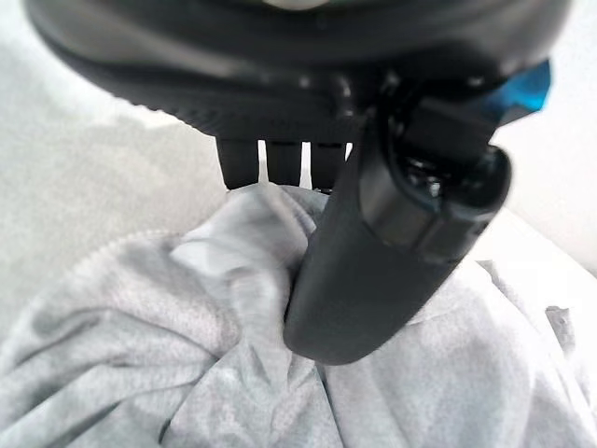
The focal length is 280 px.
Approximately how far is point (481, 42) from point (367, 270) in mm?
47

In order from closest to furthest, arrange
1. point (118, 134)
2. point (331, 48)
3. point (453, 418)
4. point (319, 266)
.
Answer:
point (331, 48)
point (319, 266)
point (453, 418)
point (118, 134)

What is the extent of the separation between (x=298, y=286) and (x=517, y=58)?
7.2 centimetres

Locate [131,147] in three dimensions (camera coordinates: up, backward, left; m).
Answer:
(0.059, -0.191, 0.122)

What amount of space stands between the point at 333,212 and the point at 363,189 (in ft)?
0.040

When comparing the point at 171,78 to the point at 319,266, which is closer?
the point at 171,78

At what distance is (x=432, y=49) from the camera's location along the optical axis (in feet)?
0.150

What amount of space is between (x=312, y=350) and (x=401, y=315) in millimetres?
34

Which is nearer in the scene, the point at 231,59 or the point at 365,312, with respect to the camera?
the point at 231,59

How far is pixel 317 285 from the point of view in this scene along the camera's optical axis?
0.255ft

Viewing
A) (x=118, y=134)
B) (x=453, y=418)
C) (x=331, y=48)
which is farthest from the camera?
(x=118, y=134)

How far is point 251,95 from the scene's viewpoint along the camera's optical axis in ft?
0.179

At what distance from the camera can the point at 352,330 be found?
0.085 metres

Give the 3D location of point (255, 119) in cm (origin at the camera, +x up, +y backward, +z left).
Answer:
(2.5, -6.2, 1.3)

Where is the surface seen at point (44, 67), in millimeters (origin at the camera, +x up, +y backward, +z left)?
(117, -194, 187)

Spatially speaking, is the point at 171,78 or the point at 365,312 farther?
the point at 365,312

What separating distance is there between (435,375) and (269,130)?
0.123 m

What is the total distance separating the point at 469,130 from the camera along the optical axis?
0.171ft

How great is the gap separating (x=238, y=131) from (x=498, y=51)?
0.178 ft

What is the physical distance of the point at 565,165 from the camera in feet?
1.412

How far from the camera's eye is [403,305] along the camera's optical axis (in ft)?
0.241

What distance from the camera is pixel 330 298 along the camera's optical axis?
78 mm

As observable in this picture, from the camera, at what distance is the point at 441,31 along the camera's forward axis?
44 mm
